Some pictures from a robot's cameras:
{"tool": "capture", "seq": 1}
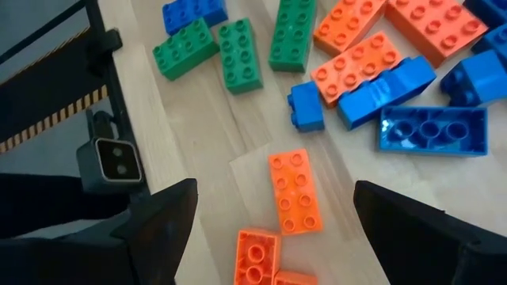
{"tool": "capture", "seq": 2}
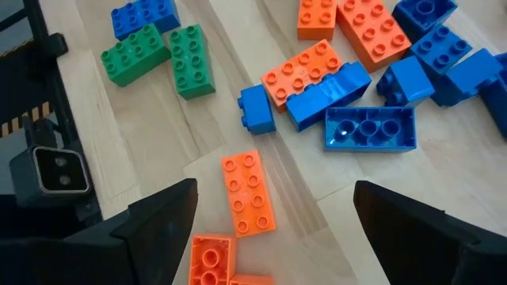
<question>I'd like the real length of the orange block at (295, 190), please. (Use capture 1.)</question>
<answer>about 62 millimeters</answer>
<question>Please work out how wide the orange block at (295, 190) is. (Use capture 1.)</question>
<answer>about 31 millimeters</answer>
